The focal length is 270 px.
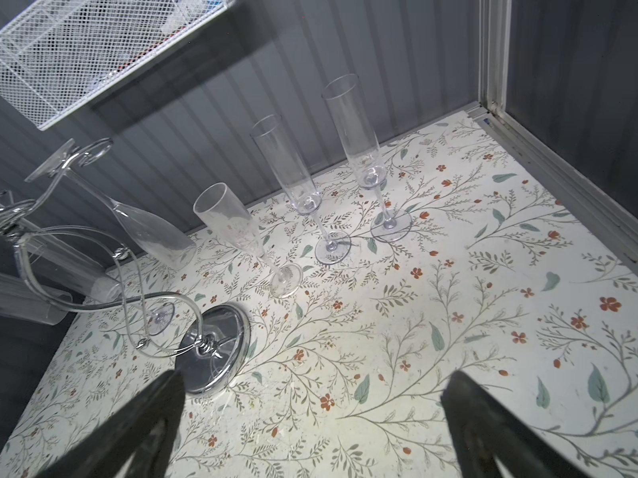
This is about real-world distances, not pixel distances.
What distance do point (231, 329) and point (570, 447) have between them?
43.5 cm

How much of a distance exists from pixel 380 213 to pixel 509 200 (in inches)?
7.72

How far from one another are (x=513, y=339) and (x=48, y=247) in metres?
1.10

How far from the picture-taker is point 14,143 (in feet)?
1.89

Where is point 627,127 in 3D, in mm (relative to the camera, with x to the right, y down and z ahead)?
(377, -128, 332)

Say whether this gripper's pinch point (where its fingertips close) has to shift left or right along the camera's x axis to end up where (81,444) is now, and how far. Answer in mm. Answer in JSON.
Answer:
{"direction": "left", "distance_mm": 51}

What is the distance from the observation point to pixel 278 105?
569 millimetres

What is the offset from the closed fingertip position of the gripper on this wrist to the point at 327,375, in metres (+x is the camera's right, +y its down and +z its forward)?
(0.013, 0.126, 0.275)

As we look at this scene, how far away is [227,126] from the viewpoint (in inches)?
23.32

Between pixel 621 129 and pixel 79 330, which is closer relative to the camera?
pixel 621 129

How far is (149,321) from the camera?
0.60 m

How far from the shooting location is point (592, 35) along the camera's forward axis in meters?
0.33

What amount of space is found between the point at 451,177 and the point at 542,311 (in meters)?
0.24

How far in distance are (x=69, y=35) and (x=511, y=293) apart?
70.5cm

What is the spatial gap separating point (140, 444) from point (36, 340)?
0.96 m

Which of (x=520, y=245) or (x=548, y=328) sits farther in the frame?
(x=520, y=245)

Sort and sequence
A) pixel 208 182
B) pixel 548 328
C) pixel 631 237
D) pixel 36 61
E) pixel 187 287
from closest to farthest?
pixel 548 328
pixel 631 237
pixel 36 61
pixel 187 287
pixel 208 182

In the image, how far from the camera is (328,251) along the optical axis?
496mm

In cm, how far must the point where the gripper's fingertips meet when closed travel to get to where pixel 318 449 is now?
29.7

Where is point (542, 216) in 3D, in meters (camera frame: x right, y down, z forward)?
(0.306, -0.029, 0.372)

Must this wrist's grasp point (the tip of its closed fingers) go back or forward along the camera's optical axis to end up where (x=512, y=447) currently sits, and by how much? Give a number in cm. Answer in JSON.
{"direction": "back", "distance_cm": 2.6}

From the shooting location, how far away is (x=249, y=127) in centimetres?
59.9

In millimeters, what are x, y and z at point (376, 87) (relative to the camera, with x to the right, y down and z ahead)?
(120, -302, 564)

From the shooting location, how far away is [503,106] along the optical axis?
0.57 m

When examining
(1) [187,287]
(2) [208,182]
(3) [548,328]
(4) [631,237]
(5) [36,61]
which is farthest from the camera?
(2) [208,182]

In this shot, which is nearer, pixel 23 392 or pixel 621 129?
pixel 621 129

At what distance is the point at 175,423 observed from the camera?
0.287ft
